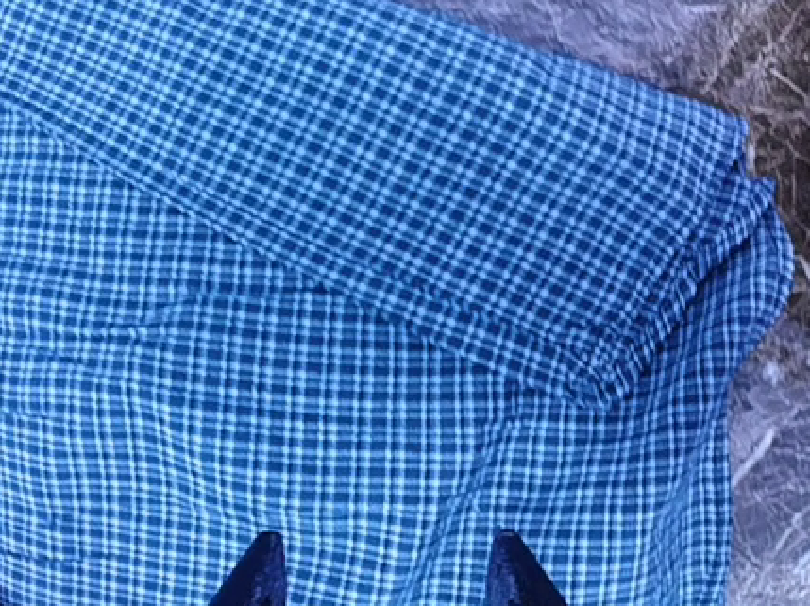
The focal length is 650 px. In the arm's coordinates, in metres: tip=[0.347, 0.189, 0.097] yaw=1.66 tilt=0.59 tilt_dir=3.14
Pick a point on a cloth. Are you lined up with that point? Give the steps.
Cloth: pixel (195, 257)
Spot straight below the gripper: (371, 461)
Offset right in the image ≈ -0.050 m
Offset up in the image ≈ 0.056 m
Image right, in the arm's axes = (cos(yaw), sin(yaw)) = (cos(1.66), sin(1.66)) = (-0.089, 0.996)
Image up, in the arm's axes = (-sin(yaw), cos(yaw)) = (-0.996, -0.089)
Move = offset right × image right + offset up × image up = -0.050 × (-0.089, 0.996) + 0.056 × (-0.996, -0.089) = (-0.051, -0.055) m
Target = tip + move = (0.347, 0.189) + (-0.051, -0.055) = (0.296, 0.134) m
Length of the move = √((-0.051)² + (-0.055)²) = 0.075 m
Lined up (within 0.02 m)? 0.075 ≥ 0.02, so no
